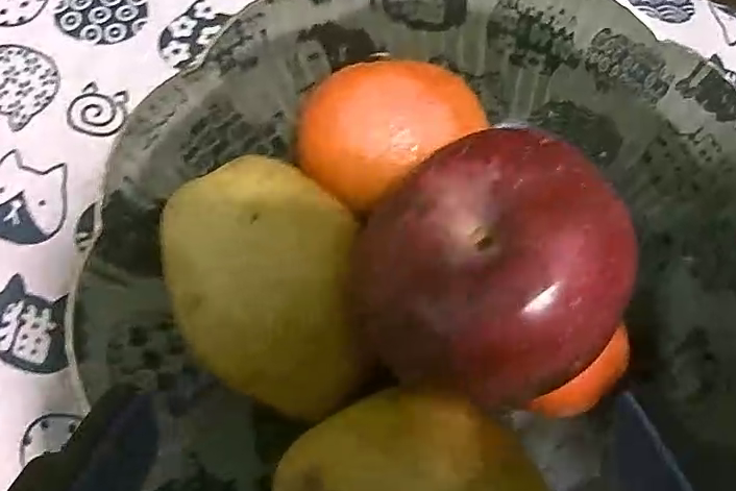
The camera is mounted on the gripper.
> To slide the red apple at (490, 280) toward the centre of the photo, which side of it should I push, left or right?
right
> If this photo were printed on thin paper, held up to a light and viewed from the back, on which side would the grey patterned plate at (554, 54) be: left or right?
left
